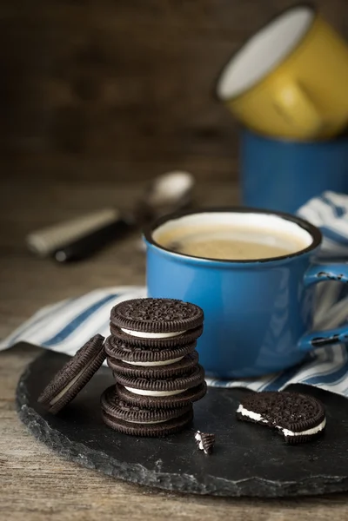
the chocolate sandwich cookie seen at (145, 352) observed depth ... 60.7 cm
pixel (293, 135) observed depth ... 89.8 cm
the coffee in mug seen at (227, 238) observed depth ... 72.7 cm
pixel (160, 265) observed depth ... 67.8 cm
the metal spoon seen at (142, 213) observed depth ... 98.8 cm
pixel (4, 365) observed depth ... 71.7 cm
